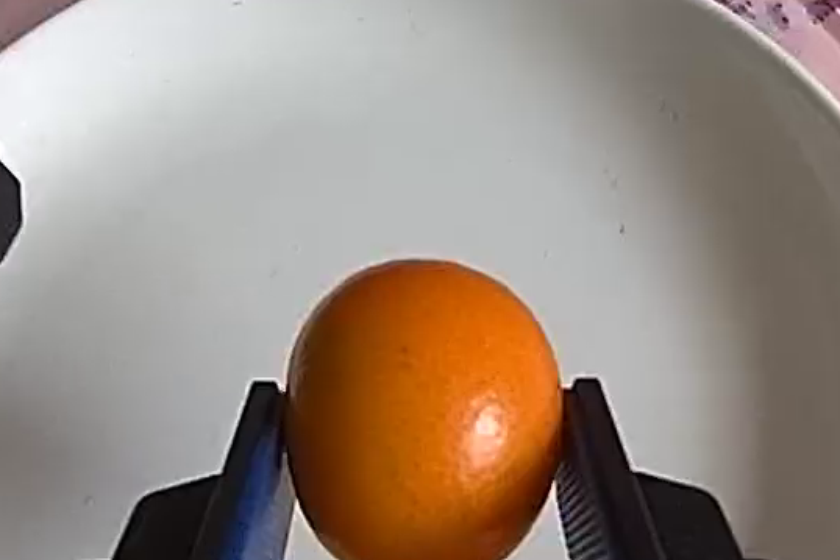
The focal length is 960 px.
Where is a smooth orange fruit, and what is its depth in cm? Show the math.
Location: (423, 376)
Edges: (331, 293), (513, 548)
Span in the image = √((513 − 331)² + (548 − 293)²) = 313 px
Real span ≈ 3.6 cm
Depth = focal length × real span ÷ span in the image = 960 × 3.6 ÷ 313 = 11.0 cm
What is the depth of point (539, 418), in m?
0.107
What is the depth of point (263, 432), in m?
0.103
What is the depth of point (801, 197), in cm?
18.8
